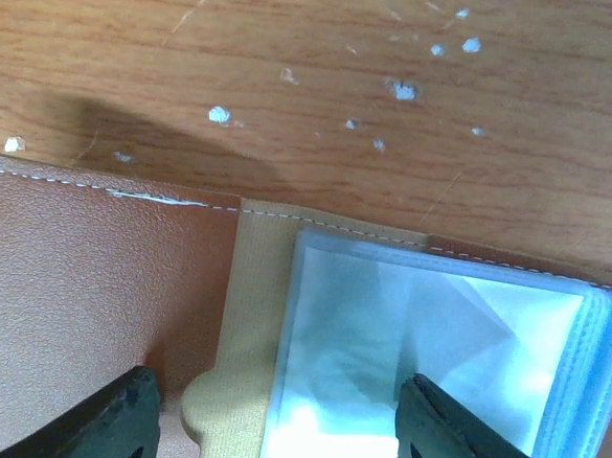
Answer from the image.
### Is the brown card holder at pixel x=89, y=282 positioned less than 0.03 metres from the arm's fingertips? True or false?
False

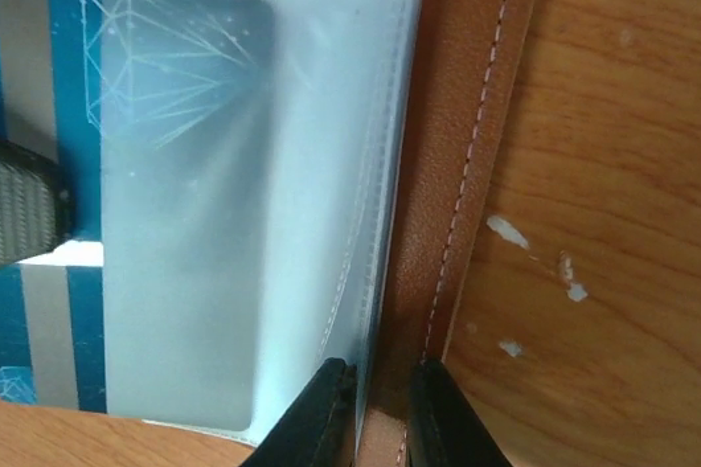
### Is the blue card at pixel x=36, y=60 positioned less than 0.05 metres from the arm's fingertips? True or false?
False

